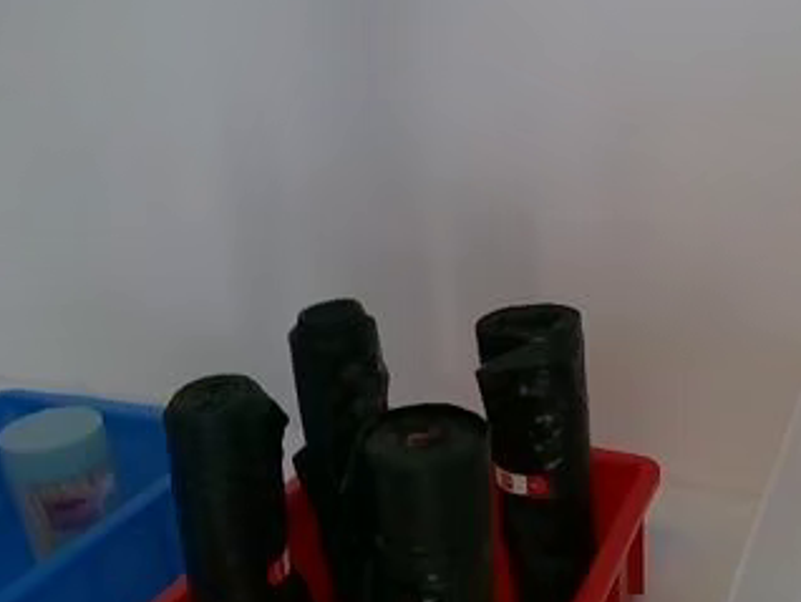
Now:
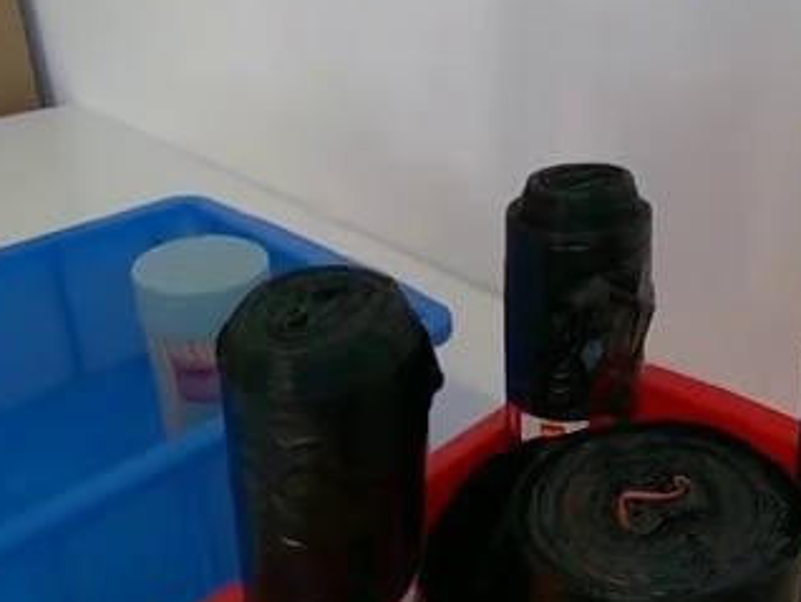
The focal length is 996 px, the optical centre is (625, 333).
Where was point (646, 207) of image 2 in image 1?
[370, 319]
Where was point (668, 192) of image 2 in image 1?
[380, 315]
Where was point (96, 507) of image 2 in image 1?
[44, 584]
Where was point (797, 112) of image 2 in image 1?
[455, 246]
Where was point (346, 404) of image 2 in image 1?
[244, 436]
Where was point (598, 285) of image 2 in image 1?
[354, 367]
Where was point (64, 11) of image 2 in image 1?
out of view
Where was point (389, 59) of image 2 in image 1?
[141, 259]
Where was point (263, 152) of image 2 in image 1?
[29, 353]
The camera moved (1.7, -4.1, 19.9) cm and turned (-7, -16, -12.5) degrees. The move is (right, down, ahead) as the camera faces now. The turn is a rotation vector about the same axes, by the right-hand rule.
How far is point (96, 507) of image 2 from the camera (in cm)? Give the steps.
Match in image 1: (44, 584)
Lens distortion: small
With the camera's turn undone = (44, 584) rotated by (7, 16, 12.5) degrees = (354, 351)
Parallax in x = 354 - 96 = 258 px
Pixels from centre = 354 - 625 = -271 px
Depth = (focal length * move right - pixels from centre * move ahead) / parallax = (996 * 1.7 - (-271) * 19.9) / 258 = (1693.2 - (-5392.9)) / 258 = 7086.1 / 258 = 27.5 cm
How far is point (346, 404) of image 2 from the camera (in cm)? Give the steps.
Match in image 1: (244, 436)
Lens distortion: small
With the camera's turn undone = (244, 436) rotated by (7, 16, 12.5) degrees = (538, 261)
Parallax in x = 538 - 346 = 192 px
Pixels from centre = 538 - 625 = -87 px
Depth = (focal length * move right - pixels from centre * move ahead) / parallax = (996 * 1.7 - (-87) * 19.9) / 192 = (1693.2 - (-1731.3)) / 192 = 3424.5 / 192 = 17.8 cm
